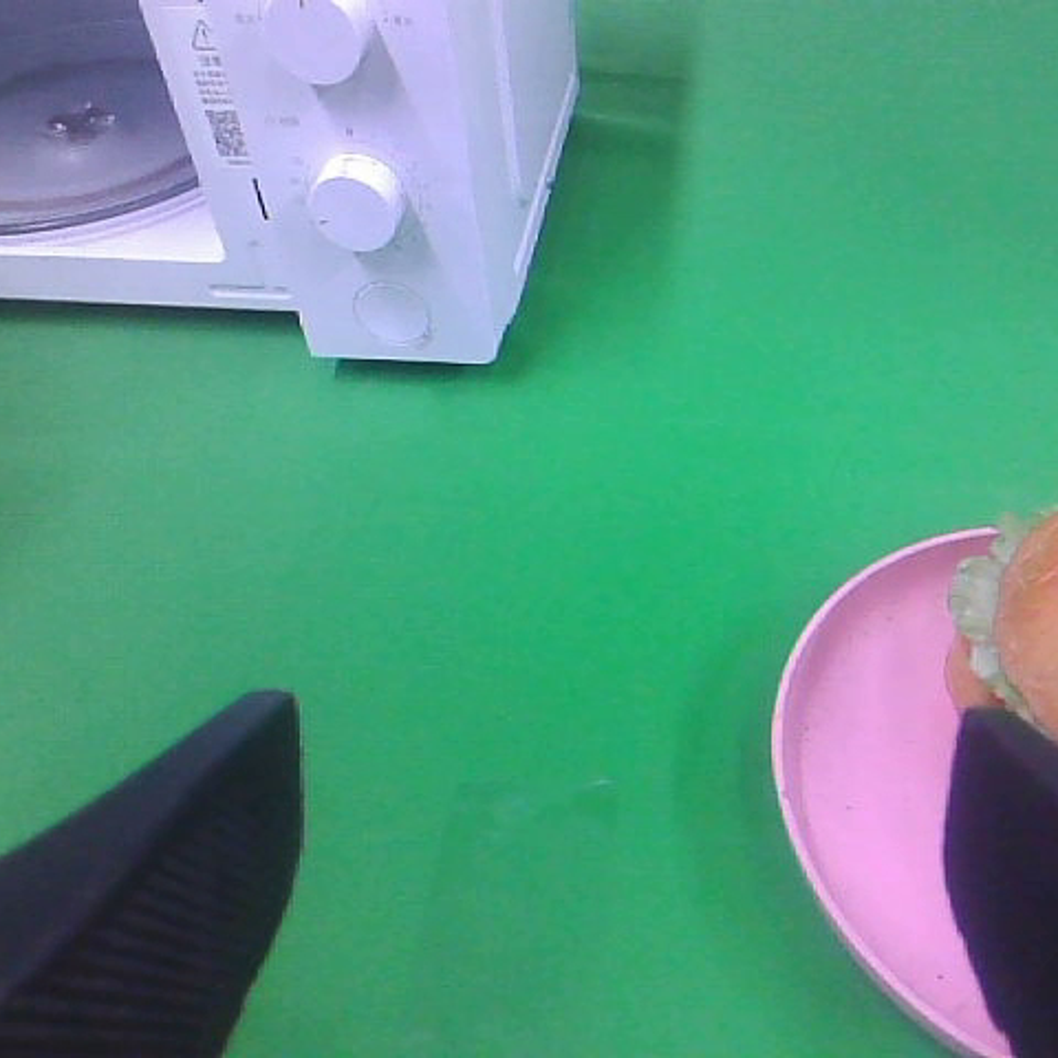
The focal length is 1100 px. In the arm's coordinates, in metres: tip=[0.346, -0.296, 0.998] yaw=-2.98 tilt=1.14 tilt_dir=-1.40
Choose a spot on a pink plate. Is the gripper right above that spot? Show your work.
Pink plate: pixel (867, 772)
Where the gripper would land: below the image
Error right in the image ≈ 0.083 m
Error up in the image ≈ 0.134 m
Image right, in the arm's axes = (cos(yaw), sin(yaw)) = (cos(-2.98), sin(-2.98)) = (-0.987, -0.161)
Image up, in the arm's axes = (-sin(yaw), cos(yaw)) = (0.161, -0.987)
Move = error right × image right + error up × image up = 0.083 × (-0.987, -0.161) + 0.134 × (0.161, -0.987) = (-0.060, -0.146) m
Goal = tip + move = (0.346, -0.296) + (-0.060, -0.146) = (0.286, -0.442) m
Length of the move = √((-0.060)² + (-0.146)²) = 0.158 m
Lined up (within 0.02 m)? 0.158 ≥ 0.02, so no
